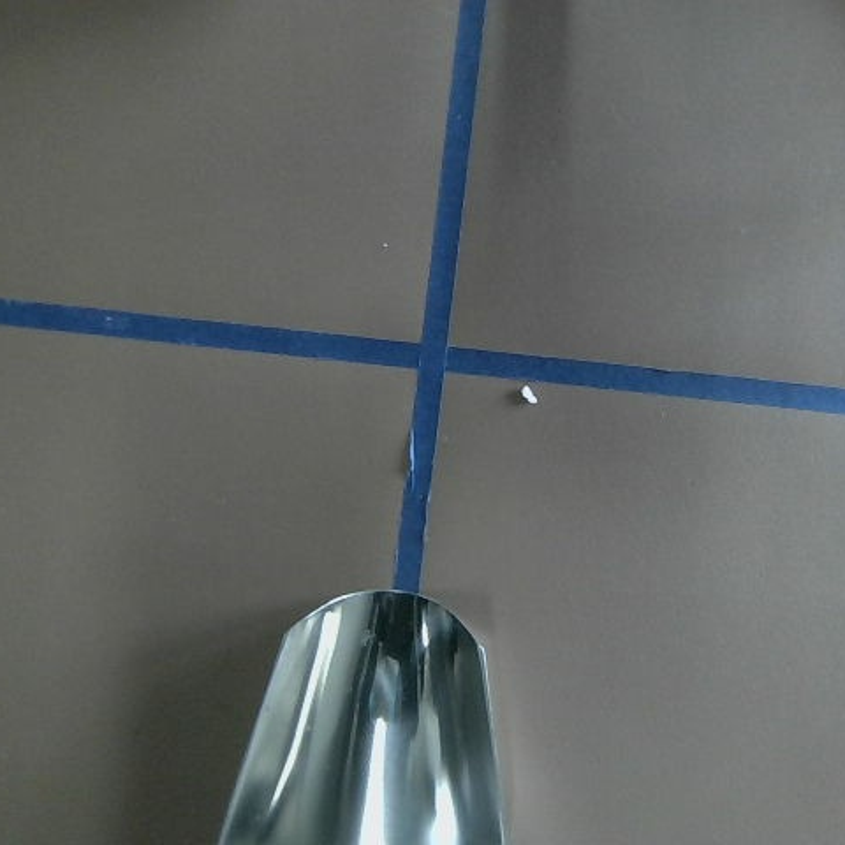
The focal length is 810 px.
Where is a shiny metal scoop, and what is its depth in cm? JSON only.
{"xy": [368, 752], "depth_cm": 28.0}
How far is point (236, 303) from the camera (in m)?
0.309
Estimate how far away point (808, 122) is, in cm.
32.0
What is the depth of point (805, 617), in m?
0.309
